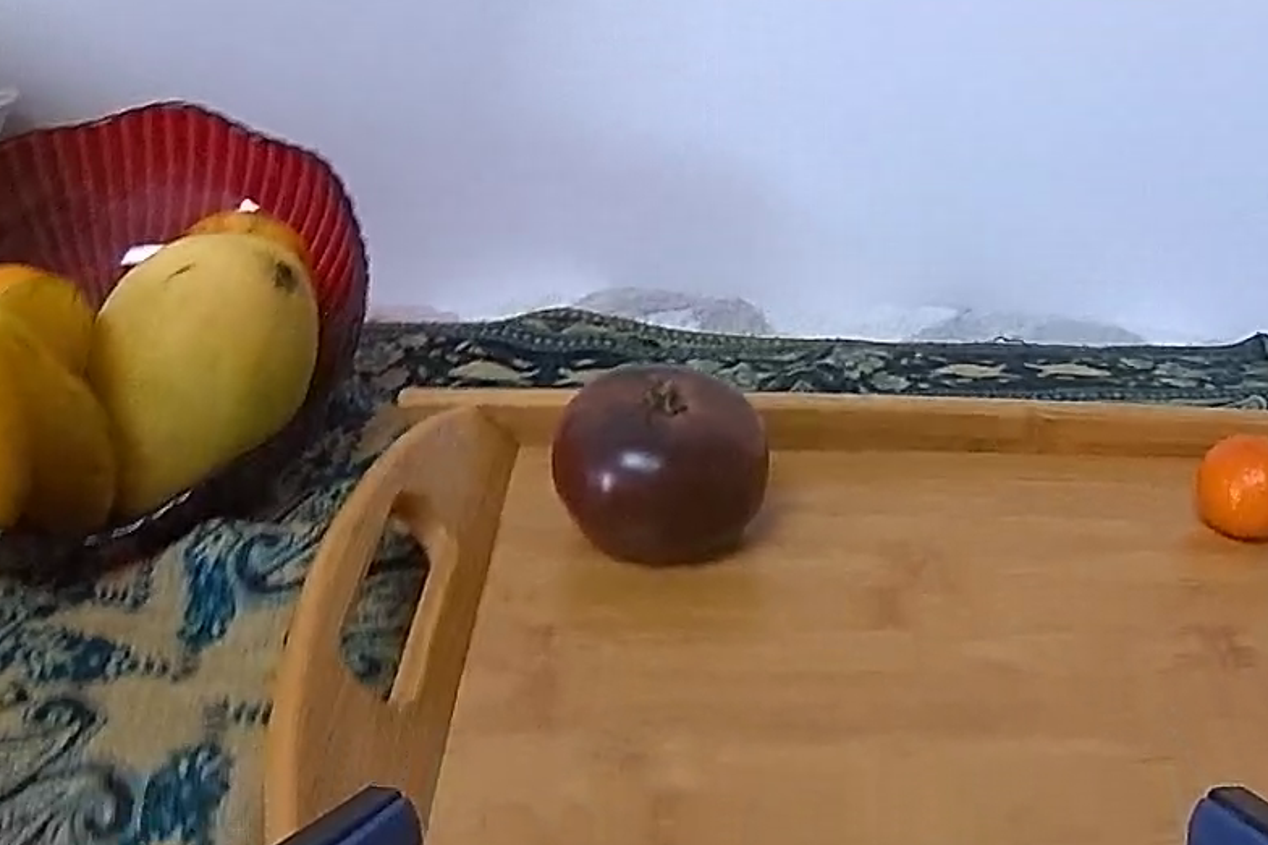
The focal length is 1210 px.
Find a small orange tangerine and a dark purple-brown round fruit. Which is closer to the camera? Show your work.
Small orange tangerine: at (1251, 489), depth: about 38.1 cm
Dark purple-brown round fruit: at (659, 463), depth: about 34.3 cm
Comparison: 34.3 < 38.1
Closer: dark purple-brown round fruit
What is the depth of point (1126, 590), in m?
0.36
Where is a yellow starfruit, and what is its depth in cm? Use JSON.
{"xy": [7, 423], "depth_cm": 30.6}
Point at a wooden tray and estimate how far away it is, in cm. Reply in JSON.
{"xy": [948, 779], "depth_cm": 28.7}
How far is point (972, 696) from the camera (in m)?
0.32
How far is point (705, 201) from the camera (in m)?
0.60
